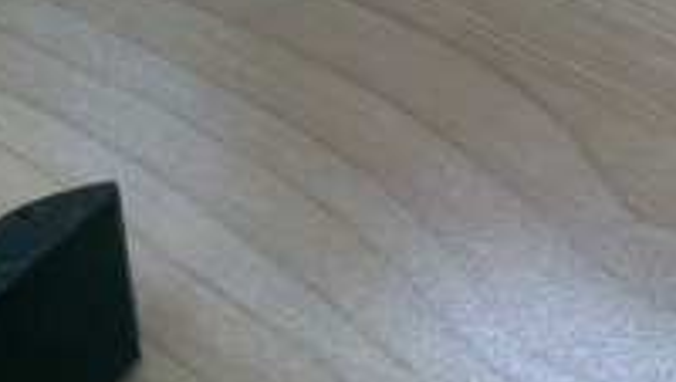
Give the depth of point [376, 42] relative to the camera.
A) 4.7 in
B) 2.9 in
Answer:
A
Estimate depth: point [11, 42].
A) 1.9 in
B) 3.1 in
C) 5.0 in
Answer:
C
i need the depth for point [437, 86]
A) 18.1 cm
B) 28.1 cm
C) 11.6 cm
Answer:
C
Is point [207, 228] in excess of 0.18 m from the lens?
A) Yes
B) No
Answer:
B
